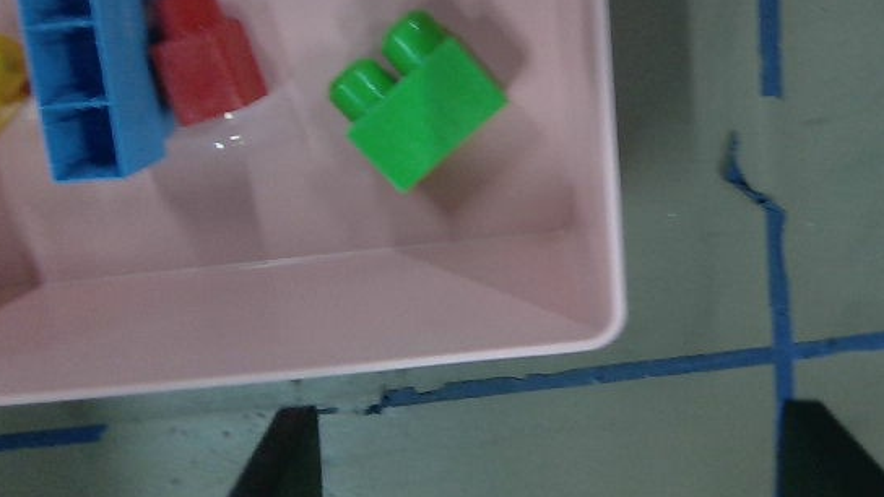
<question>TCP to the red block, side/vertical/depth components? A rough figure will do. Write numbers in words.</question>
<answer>Left by thirteen centimetres / up by seven centimetres / forward by seventeen centimetres</answer>
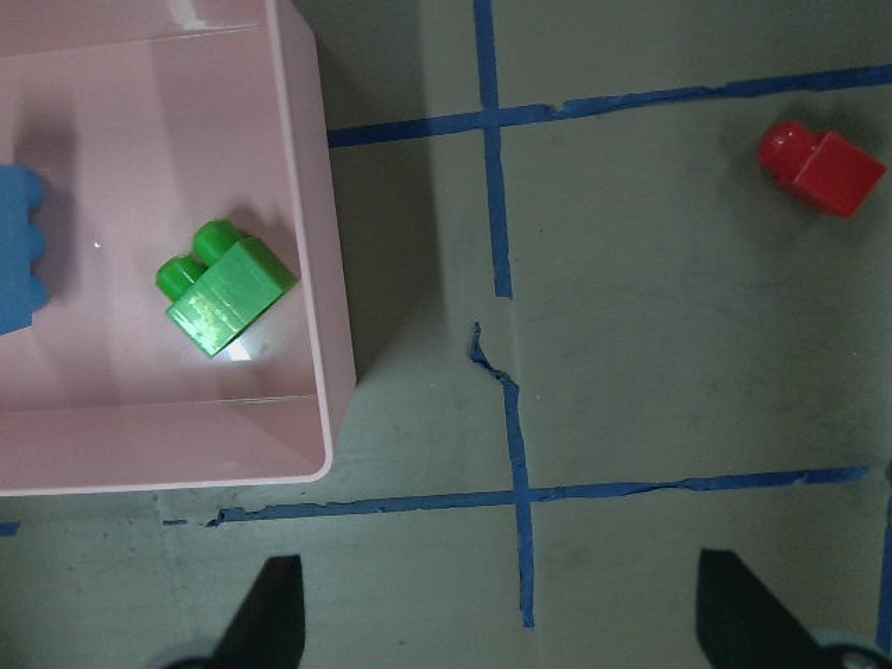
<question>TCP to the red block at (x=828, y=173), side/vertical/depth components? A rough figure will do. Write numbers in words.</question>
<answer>Right by nineteen centimetres / up by twelve centimetres / forward by twenty centimetres</answer>
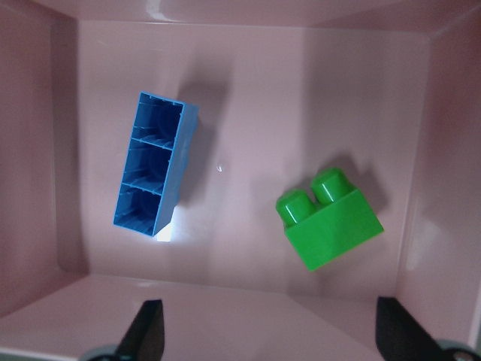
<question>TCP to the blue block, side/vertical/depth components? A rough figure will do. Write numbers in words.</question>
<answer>Left by seven centimetres / up by nine centimetres / forward by eleven centimetres</answer>
